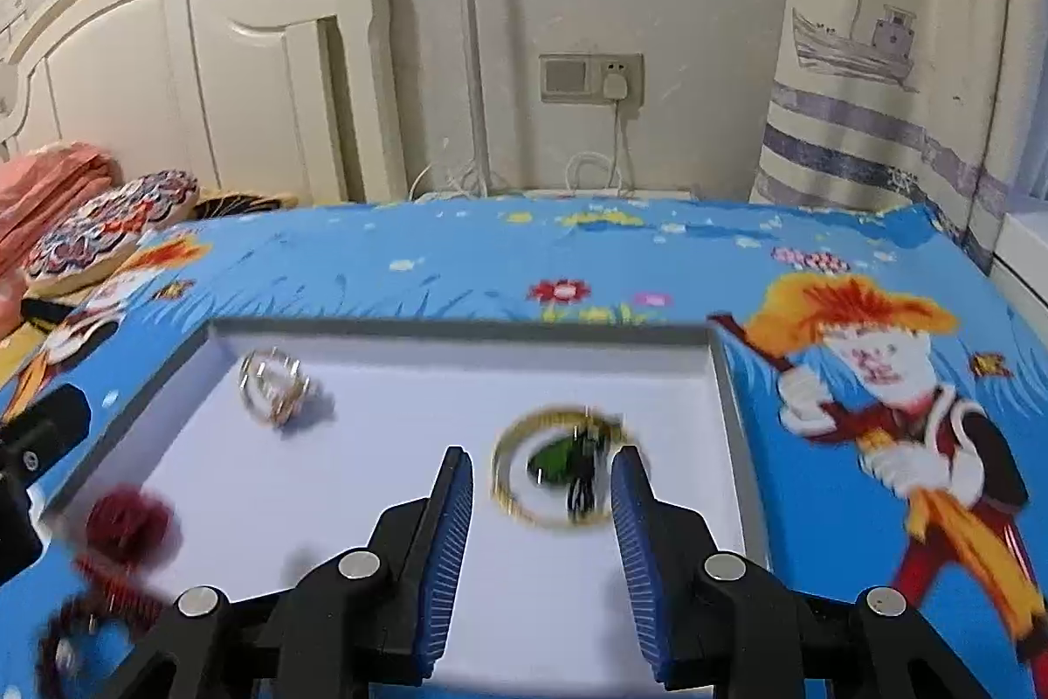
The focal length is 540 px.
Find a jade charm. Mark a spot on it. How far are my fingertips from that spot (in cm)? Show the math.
Where the fingertips would meet: at (544, 482), depth ≈ 12.9 cm
Jade charm: at (568, 460), depth ≈ 21.4 cm
Ahead = object depth − fingertip depth = 21.4 − 12.9 = 8.5 cm
Right of the fingertips ≈ 1.0 cm
Down from the fingertips ≈ 1.4 cm
Distance = √(ahead² + right² + down²) = √(8.5² + 1.0² + 1.4²) = 8.7 cm
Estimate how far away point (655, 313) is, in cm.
32.5
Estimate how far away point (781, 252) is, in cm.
38.7
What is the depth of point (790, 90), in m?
0.575
